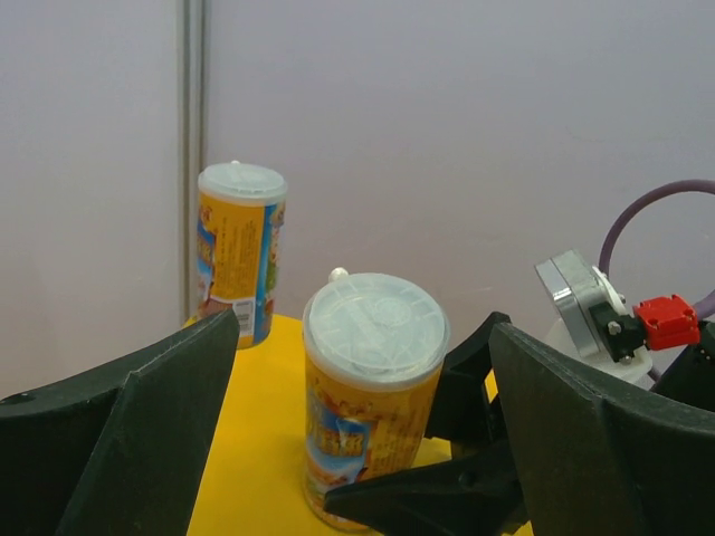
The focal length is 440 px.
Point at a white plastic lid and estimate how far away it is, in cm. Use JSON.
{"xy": [375, 332], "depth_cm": 18.8}
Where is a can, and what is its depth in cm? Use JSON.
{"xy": [241, 195], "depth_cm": 31.0}
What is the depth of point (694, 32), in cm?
43.9
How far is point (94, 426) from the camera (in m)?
0.07
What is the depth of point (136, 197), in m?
0.58
